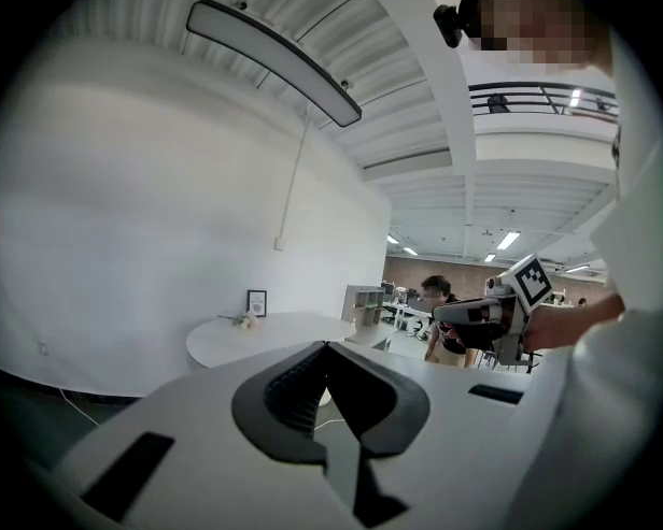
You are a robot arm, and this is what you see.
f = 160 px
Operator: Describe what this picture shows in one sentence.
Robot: A wide-angle view past a gripper shows a bright, white-walled indoor workspace with a round white table, a person in the background, and someone at the right holding a device with a black-and-white square marker.
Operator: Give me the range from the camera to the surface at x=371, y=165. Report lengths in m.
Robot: 1.90 m.
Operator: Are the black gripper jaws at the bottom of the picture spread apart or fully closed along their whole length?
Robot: They are spread apart, with a gap between them.
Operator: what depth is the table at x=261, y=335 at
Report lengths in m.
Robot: 0.88 m.
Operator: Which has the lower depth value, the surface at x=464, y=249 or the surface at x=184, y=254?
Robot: The surface at x=184, y=254.
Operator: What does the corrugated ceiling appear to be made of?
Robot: It appears to be made of sheet metal painted white.
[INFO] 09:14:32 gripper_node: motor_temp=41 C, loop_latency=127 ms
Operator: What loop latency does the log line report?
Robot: 127 ms
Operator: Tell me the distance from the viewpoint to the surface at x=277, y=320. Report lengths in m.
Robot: 1.16 m.
